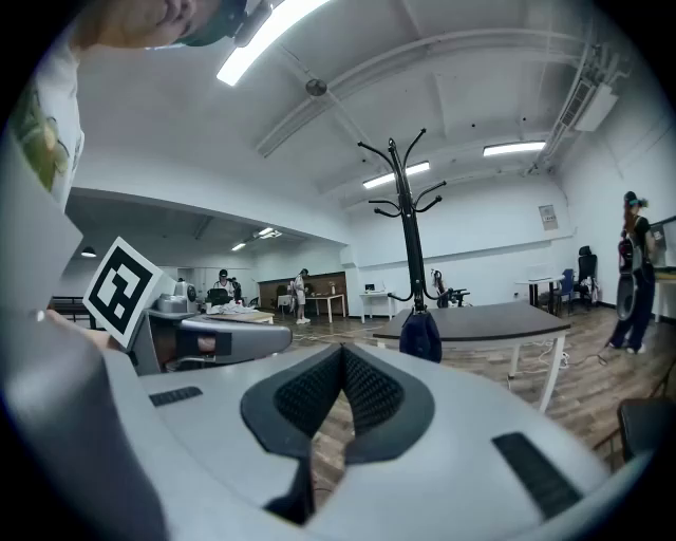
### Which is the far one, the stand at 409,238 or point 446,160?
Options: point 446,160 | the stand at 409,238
point 446,160

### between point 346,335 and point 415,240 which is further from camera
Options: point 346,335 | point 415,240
point 346,335

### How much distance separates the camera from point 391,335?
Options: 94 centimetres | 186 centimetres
94 centimetres

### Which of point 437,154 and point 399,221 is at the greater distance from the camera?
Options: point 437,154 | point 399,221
point 399,221

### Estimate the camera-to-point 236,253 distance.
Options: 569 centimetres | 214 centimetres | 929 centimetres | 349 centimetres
569 centimetres

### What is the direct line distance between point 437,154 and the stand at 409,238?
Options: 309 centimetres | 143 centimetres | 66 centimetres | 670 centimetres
309 centimetres

